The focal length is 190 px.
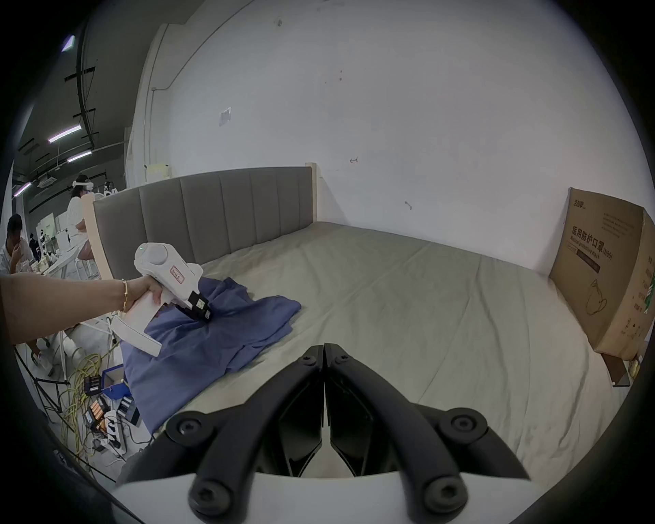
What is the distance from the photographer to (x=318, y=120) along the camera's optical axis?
1.01m

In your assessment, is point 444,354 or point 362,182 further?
point 362,182

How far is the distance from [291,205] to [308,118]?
62.1 cm

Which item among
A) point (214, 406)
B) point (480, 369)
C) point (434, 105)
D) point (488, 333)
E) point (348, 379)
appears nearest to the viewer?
point (348, 379)

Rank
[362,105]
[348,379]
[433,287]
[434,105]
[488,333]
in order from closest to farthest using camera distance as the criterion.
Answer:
[348,379], [488,333], [433,287], [434,105], [362,105]

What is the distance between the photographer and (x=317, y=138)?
1065 millimetres

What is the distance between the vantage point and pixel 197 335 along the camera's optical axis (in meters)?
0.35

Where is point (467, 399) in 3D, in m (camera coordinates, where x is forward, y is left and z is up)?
(0.214, -0.236, -0.231)

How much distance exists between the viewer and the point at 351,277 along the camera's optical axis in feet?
1.94

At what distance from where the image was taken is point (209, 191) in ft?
2.05

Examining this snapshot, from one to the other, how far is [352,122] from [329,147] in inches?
8.33

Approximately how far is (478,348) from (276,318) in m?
0.45

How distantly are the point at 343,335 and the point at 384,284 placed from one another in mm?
238

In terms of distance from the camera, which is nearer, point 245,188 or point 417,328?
point 417,328

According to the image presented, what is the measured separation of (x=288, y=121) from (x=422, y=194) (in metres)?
1.02

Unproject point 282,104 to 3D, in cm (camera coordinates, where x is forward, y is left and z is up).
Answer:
(107.0, 32.3, 114.0)

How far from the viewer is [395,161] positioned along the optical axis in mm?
892

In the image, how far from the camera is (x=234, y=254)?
2.465 ft

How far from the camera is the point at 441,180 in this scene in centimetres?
80.6

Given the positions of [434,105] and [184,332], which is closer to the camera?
[184,332]

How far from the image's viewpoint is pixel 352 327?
40.1 centimetres

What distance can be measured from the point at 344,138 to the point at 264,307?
1.02m

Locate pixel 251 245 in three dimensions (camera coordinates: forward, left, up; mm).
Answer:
(865, 354, 82)
